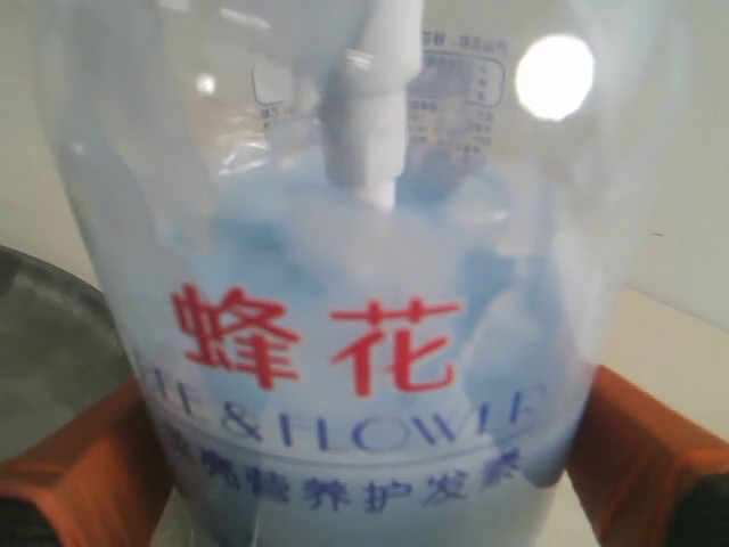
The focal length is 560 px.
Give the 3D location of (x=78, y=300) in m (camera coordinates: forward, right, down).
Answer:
(0.236, -0.119, 0.020)

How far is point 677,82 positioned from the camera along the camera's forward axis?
0.332 metres

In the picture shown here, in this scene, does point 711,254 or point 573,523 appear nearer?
point 573,523

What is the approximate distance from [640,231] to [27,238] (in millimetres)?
365

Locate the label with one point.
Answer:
(342,285)

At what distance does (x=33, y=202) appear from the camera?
309mm

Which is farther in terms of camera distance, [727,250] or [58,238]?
[727,250]

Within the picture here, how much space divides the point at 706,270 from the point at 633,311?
0.054 metres

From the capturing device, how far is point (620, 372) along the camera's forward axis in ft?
1.069

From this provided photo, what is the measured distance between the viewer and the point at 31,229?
290 mm

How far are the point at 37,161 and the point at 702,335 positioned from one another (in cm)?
44.2

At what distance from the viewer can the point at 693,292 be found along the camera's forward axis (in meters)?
0.391

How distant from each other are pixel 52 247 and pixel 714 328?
1.373 ft

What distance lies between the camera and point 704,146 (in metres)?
0.343

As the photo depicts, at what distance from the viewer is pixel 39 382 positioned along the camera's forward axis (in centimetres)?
21.4

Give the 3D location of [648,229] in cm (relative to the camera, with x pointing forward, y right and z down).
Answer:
(37.9, 19.1, -1.6)

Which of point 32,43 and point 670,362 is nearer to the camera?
point 670,362

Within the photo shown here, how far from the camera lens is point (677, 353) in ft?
1.171
